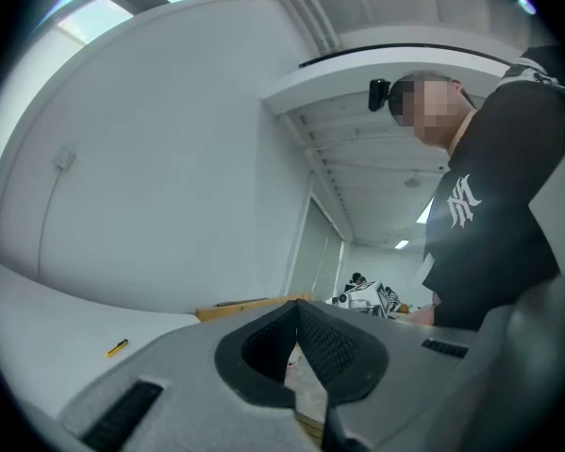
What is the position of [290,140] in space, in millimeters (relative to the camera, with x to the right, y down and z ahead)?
(76, -937, 1418)

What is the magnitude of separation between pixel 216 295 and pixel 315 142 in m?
1.901

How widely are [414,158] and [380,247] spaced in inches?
155.85

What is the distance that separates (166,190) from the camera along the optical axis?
607 millimetres

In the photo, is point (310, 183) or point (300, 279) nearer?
point (310, 183)

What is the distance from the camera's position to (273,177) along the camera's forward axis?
1.277 metres

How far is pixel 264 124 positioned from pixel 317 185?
4.330ft

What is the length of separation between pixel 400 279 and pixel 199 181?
5.733m

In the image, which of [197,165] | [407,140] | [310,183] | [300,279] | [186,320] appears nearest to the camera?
[186,320]

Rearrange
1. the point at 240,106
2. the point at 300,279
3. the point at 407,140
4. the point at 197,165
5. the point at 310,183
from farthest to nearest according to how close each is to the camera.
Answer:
1. the point at 300,279
2. the point at 310,183
3. the point at 407,140
4. the point at 240,106
5. the point at 197,165

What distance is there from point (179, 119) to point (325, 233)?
3.059 metres

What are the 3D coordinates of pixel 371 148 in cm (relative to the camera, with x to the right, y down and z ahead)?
(103.8, -92.5, 139.6)

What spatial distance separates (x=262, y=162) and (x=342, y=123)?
38.56 inches

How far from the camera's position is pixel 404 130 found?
3.275 feet

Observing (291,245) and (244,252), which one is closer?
(244,252)

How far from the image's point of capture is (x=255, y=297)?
47.63 inches

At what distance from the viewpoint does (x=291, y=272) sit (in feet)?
5.453

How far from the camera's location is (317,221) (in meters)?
2.662

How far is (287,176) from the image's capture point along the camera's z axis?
1460 millimetres

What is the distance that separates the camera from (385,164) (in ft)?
4.958

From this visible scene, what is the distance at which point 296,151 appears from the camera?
155.6cm

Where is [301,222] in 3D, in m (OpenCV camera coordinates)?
(0.236, -0.048, 1.767)

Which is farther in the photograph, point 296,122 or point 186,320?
point 296,122
